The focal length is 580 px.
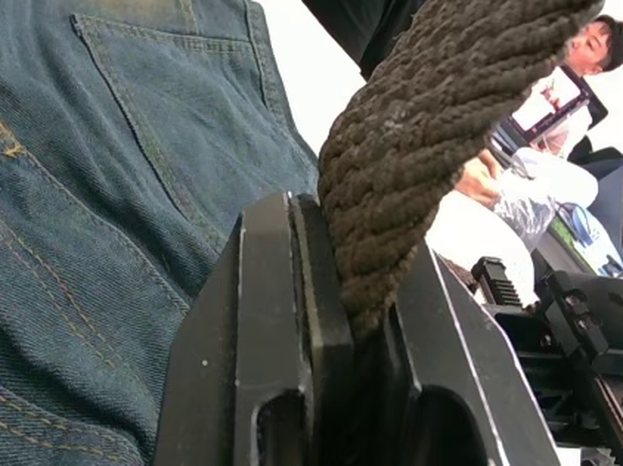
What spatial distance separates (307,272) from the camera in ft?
0.225

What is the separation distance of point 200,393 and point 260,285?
1.3 centimetres

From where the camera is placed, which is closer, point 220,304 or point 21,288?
point 220,304

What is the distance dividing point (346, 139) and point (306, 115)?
1.366 feet

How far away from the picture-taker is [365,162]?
69mm

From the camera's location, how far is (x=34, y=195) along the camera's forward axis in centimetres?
19.8

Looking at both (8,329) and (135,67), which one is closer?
(8,329)

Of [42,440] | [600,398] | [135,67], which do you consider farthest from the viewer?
[135,67]

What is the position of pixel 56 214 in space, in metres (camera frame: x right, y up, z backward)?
(-0.091, 0.007, -0.200)

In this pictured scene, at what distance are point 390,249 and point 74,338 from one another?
0.144 meters

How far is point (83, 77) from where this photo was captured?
26.6cm

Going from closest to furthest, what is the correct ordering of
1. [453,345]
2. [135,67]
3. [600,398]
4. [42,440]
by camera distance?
[453,345]
[42,440]
[600,398]
[135,67]

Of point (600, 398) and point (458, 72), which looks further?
point (600, 398)

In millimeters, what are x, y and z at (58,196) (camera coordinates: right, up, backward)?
(-93, 13, -206)

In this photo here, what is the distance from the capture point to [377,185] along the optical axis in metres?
0.066

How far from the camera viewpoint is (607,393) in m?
0.193

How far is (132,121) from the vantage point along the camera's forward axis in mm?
277

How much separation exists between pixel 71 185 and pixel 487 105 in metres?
0.190

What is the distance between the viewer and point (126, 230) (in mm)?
222

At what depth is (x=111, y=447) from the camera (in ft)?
0.519

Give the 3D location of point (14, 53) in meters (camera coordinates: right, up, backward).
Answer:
(-0.128, 0.077, -0.235)
